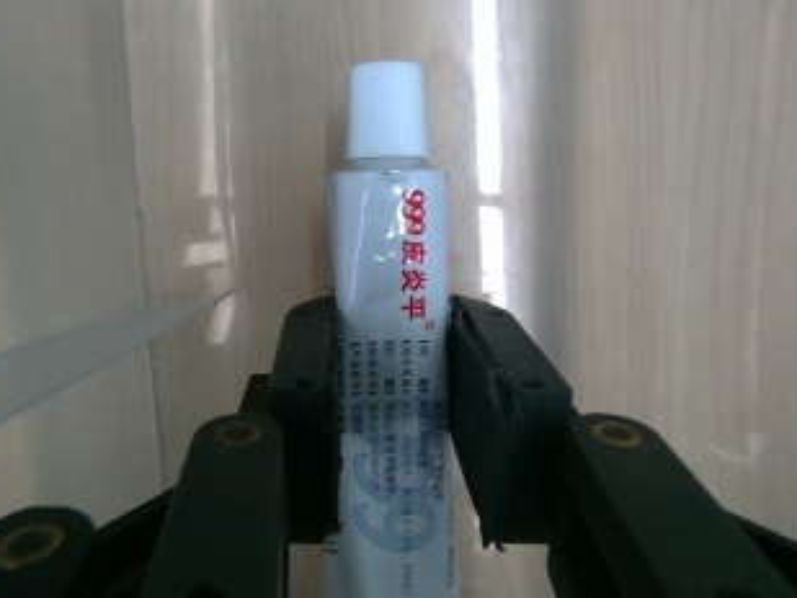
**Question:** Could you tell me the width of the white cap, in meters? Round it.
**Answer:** 0.01 m

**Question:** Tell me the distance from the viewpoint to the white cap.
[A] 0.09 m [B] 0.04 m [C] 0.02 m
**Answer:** [A] 0.09 m

